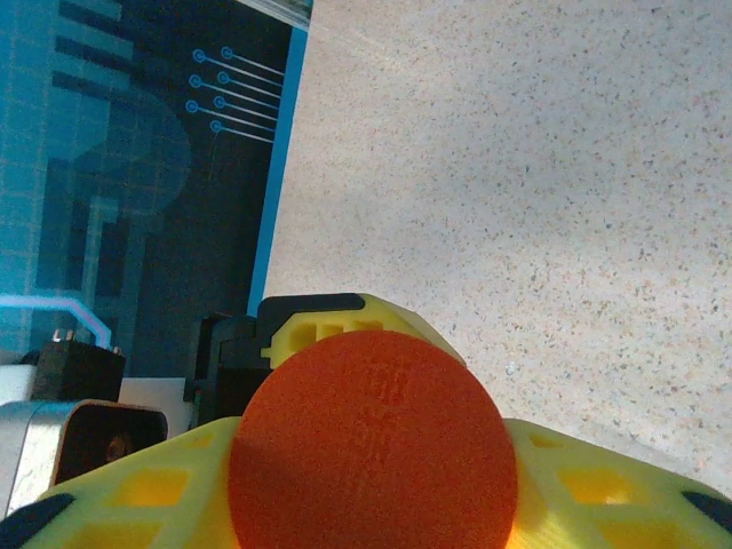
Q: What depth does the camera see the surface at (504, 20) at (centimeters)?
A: 37.2 centimeters.
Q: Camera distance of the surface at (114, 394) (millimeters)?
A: 131 millimeters.
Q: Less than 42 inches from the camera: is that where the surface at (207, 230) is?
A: Yes.
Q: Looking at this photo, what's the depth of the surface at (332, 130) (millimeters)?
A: 581 millimeters.
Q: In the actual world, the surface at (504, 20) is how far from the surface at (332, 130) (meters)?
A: 0.265 meters.
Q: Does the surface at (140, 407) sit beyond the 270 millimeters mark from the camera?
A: No.
